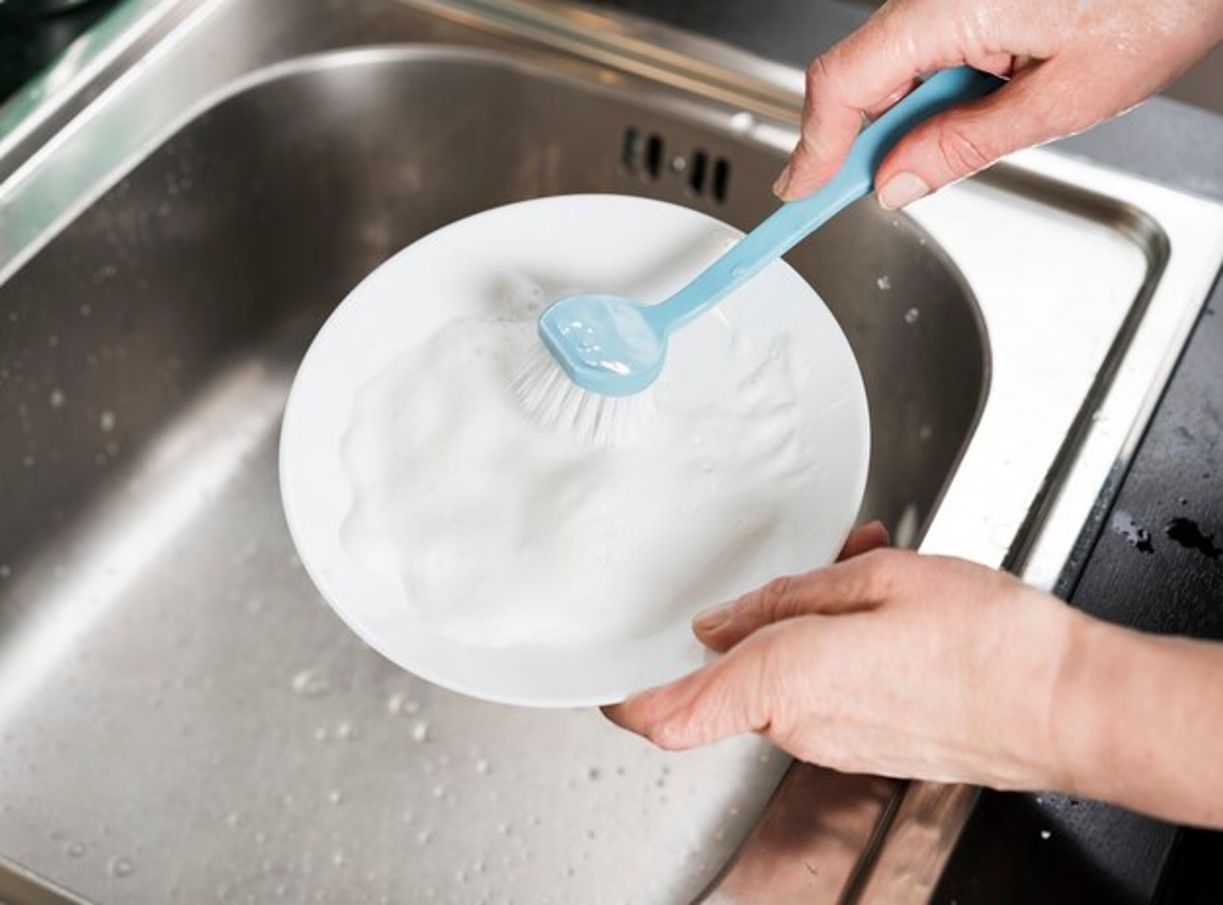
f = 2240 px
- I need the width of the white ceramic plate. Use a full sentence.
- The white ceramic plate has a width of 21.0 cm.
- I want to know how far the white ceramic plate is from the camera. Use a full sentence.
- The camera sees the white ceramic plate at a depth of 84.7 cm.
